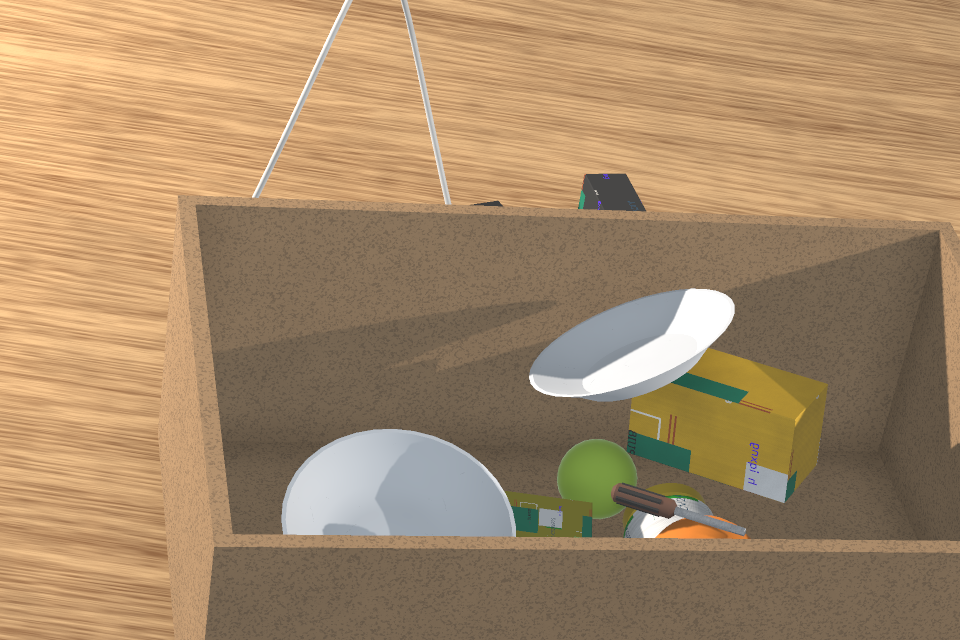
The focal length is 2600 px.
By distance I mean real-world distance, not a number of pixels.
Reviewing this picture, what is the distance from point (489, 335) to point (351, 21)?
2.332ft

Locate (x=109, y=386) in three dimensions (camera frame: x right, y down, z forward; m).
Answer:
(-0.295, 0.053, 2.069)

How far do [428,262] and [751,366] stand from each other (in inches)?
10.01

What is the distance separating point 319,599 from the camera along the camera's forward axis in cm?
162.0

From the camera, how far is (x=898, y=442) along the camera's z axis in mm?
2088

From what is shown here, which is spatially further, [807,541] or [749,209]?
[749,209]

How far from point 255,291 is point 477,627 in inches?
15.87

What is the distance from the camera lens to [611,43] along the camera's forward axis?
104.96 inches

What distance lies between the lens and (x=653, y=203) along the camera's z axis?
95.10 inches

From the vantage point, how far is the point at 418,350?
2004mm

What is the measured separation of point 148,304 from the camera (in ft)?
7.118

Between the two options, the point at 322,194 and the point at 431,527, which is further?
the point at 322,194

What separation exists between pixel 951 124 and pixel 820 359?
63.3 centimetres

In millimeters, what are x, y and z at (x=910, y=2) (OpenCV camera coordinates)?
(470, -347, 2840)

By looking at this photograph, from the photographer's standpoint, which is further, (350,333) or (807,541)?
(350,333)

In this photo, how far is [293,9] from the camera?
2633 mm

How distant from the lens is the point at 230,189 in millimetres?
2335
